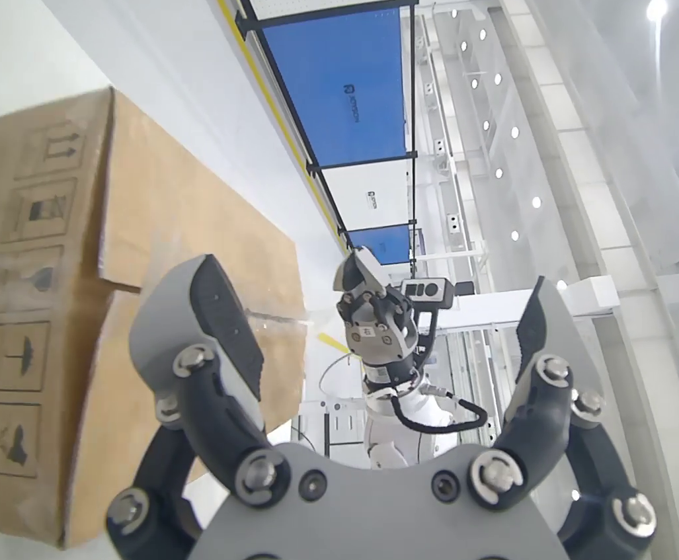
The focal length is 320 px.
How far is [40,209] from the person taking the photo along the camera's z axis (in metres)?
0.19

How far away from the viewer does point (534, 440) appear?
63mm

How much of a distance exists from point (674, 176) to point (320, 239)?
180.60 inches

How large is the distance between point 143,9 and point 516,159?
6.02 meters

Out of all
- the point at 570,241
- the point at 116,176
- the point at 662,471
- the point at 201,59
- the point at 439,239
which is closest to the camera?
the point at 116,176

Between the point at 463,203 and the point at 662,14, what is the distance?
3983 millimetres

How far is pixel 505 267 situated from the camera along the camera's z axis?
5882mm

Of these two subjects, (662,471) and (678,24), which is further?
(662,471)

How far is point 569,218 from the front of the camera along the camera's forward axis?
15.089 feet

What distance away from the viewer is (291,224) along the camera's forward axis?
9.417 ft

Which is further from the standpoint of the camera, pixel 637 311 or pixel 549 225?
pixel 549 225

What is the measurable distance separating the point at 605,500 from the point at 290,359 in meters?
0.36

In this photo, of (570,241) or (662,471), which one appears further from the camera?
(570,241)

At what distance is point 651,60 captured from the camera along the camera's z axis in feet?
10.43

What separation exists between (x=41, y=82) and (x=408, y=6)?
232.0 centimetres

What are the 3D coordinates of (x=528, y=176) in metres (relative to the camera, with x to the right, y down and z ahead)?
(3.407, -1.881, 5.240)

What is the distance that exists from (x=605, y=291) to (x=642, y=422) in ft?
6.15

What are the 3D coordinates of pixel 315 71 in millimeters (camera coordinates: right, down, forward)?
(-195, -1580, 2316)

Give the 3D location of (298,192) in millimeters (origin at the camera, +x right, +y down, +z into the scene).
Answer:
(-389, -838, 3052)

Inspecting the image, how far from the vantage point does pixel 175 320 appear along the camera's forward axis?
90 millimetres

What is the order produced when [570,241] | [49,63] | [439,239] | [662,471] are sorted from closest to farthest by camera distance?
[49,63] → [662,471] → [570,241] → [439,239]

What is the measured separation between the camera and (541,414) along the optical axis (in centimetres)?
6.7

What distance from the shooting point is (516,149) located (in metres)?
5.45
